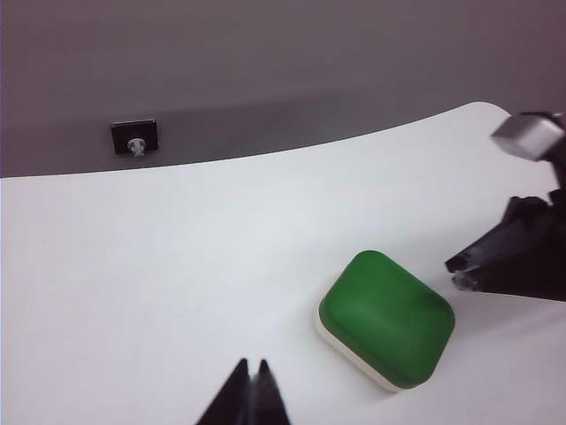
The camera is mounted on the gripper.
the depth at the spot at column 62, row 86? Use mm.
Somewhere near 683 millimetres.
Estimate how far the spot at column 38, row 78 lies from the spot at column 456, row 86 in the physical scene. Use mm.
Roughly 928 millimetres.
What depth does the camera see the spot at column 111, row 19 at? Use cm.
Approximately 61.3 centimetres.
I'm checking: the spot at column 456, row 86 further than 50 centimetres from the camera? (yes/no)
yes
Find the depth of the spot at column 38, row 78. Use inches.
About 25.8 inches from the camera.
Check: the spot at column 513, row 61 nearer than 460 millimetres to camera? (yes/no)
no
